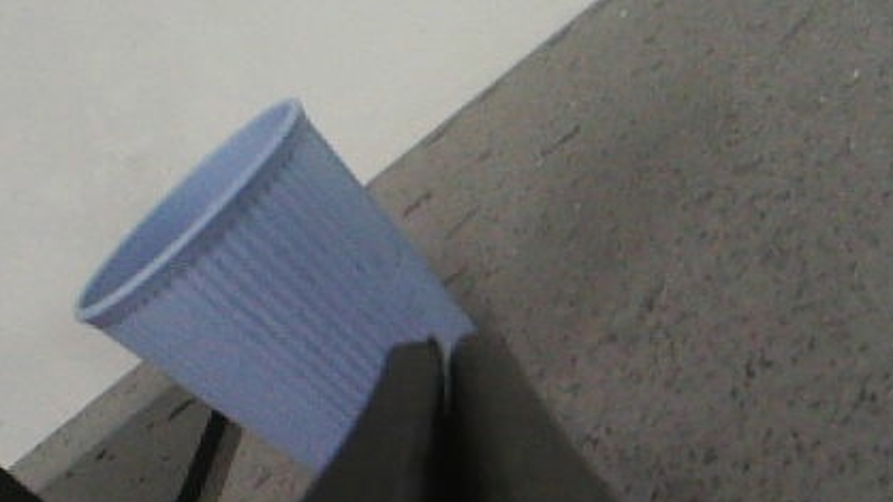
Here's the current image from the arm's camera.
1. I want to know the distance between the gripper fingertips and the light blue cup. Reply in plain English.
Around 14.7 cm to the light blue cup.
